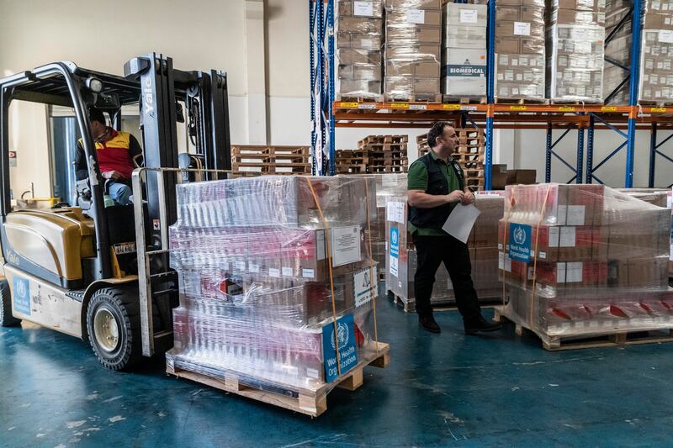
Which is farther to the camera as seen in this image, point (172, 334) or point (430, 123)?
point (430, 123)

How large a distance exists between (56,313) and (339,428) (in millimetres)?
2971

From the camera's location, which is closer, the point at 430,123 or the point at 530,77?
the point at 530,77

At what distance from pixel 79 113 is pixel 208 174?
1212 millimetres

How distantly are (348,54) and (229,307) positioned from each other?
4.00 m

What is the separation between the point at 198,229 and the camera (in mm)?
3121

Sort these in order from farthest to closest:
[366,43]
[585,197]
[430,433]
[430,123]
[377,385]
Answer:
[430,123], [366,43], [585,197], [377,385], [430,433]

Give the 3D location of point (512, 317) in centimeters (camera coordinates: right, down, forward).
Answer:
(178, 95, 436)

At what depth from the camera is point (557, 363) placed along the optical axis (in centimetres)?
356

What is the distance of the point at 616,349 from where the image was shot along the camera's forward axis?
390 cm

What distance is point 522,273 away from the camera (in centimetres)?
420

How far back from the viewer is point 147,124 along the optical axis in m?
3.59

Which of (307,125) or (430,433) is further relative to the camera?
(307,125)

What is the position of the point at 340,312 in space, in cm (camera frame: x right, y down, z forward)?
(3, 59, 286)

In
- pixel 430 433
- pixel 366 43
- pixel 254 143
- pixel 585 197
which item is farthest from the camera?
pixel 254 143

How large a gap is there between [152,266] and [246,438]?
1.69 metres

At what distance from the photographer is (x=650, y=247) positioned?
162 inches

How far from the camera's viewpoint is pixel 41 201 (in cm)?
941

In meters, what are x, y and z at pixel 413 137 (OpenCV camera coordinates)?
(2.11, -2.37, 11.79)

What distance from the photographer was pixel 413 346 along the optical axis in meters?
3.95

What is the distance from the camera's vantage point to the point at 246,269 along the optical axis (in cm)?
287

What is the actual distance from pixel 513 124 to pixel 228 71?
23.4 feet

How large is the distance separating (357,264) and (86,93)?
2.60m
